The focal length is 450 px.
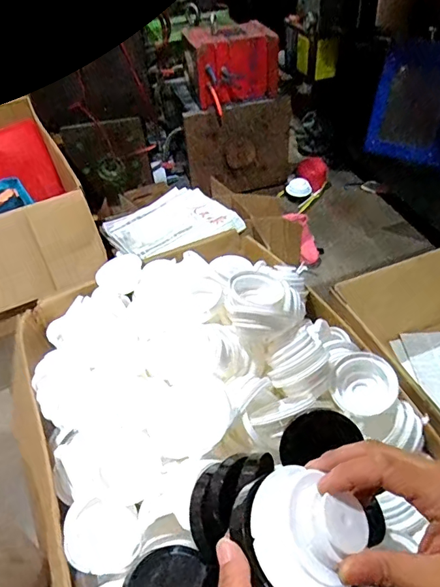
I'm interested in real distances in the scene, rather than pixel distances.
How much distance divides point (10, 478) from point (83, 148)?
0.958m

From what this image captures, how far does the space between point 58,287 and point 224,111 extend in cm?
71.4

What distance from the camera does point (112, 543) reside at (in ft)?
1.686

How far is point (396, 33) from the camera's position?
1.154 meters

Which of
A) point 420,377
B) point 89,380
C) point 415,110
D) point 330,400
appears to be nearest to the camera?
point 330,400

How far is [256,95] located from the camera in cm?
133.0

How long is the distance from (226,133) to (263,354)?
946 millimetres

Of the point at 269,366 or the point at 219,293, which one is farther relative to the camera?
the point at 219,293

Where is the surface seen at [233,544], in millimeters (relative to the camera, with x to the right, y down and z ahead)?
(9, 159, 287)

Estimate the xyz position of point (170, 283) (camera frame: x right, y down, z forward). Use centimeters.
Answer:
(-8.1, -1.7, 74.2)

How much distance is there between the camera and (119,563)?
0.512m

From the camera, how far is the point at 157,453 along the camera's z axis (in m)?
0.545

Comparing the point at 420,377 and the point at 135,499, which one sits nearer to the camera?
the point at 135,499

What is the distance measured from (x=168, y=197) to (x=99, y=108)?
0.385 m

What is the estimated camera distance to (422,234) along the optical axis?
143.6 centimetres

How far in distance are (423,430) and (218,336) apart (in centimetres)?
27.5

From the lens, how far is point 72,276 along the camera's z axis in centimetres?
100.8

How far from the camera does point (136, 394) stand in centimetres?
59.2

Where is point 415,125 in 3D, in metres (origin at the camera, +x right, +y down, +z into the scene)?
(0.518, -0.445, 1.198)

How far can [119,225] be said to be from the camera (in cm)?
112.0

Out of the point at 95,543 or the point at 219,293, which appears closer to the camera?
the point at 95,543

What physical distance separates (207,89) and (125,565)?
1.165 meters

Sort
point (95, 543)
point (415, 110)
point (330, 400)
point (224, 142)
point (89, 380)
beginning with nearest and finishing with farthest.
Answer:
1. point (95, 543)
2. point (330, 400)
3. point (89, 380)
4. point (415, 110)
5. point (224, 142)
